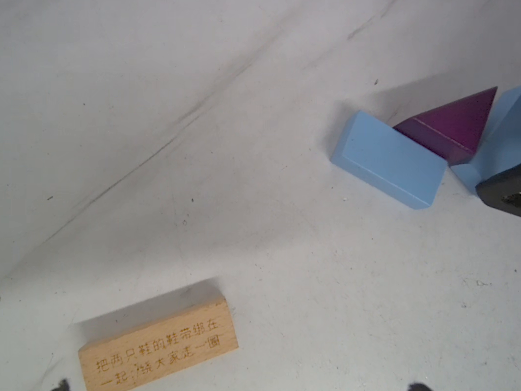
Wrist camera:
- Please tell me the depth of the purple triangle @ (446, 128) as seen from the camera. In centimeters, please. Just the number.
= 17
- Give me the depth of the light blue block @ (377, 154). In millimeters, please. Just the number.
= 182
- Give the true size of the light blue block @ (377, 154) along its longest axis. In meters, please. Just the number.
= 0.06
